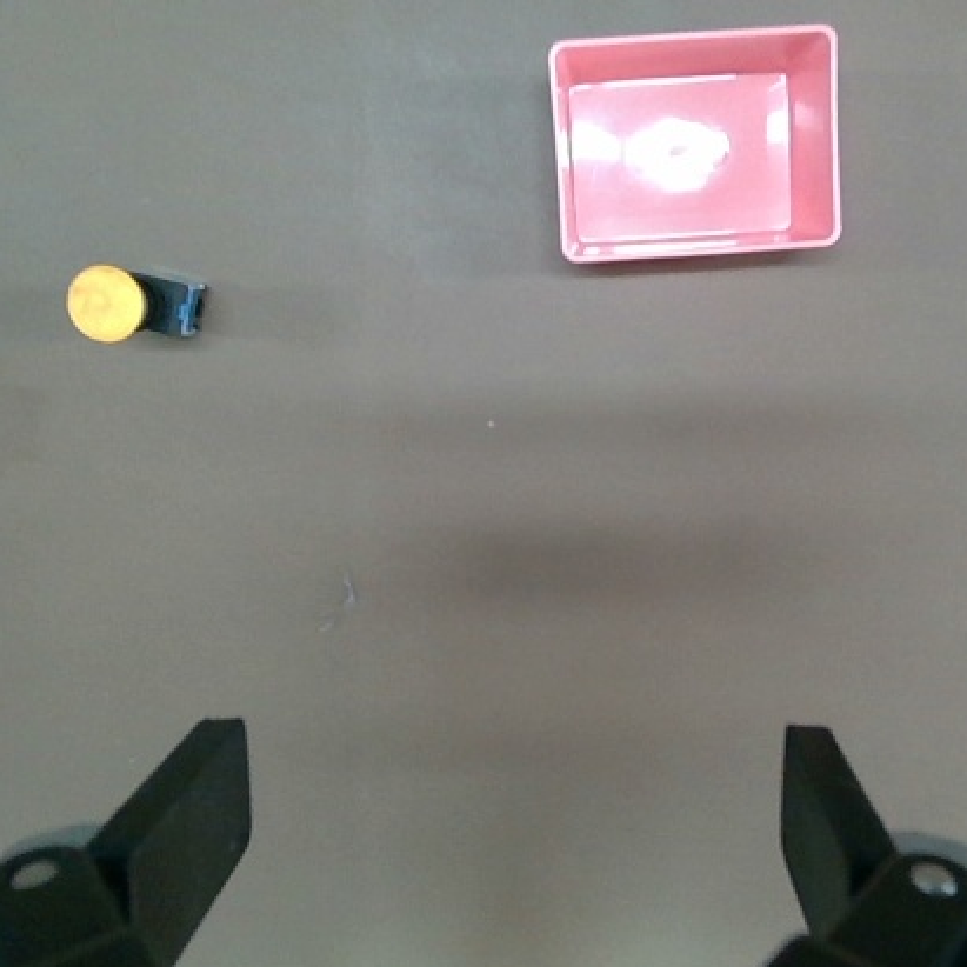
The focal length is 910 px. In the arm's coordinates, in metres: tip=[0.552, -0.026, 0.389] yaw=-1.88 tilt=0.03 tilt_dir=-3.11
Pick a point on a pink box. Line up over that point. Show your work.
Pink box: at (697, 137)
Where the gripper would land: (553, 420)
Offset right in the image ≈ 0.086 m
Offset up in the image ≈ 0.165 m
Image right, in the arm's axes = (cos(yaw), sin(yaw)) = (cos(-1.88), sin(-1.88)) = (-0.304, -0.953)
Image up, in the arm's axes = (-sin(yaw), cos(yaw)) = (0.953, -0.304)
Move = offset right × image right + offset up × image up = 0.086 × (-0.304, -0.953) + 0.165 × (0.953, -0.304) = (0.131, -0.132) m
Goal = tip + move = (0.552, -0.026) + (0.131, -0.132) = (0.683, -0.158) m
Distance to move = √(0.131² + (-0.132)²) = 0.186 m
Lined up already (within 0.02 m)? 0.186 ≥ 0.02, so no
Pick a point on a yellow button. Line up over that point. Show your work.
Yellow button: at (104, 297)
Where the gripper would land: (553, 420)
Offset right in the image ≈ -0.225 m
Offset up in the image ≈ 0.078 m
Image right, in the arm's axes = (cos(yaw), sin(yaw)) = (cos(-1.88), sin(-1.88)) = (-0.304, -0.953)
Image up, in the arm's axes = (-sin(yaw), cos(yaw)) = (0.953, -0.304)
Move = offset right × image right + offset up × image up = -0.225 × (-0.304, -0.953) + 0.078 × (0.953, -0.304) = (0.143, 0.191) m
Goal = tip + move = (0.552, -0.026) + (0.143, 0.191) = (0.695, 0.165) m
Distance to move = √(0.143² + 0.191²) = 0.239 m
Lined up already (within 0.02 m)? 0.239 ≥ 0.02, so no
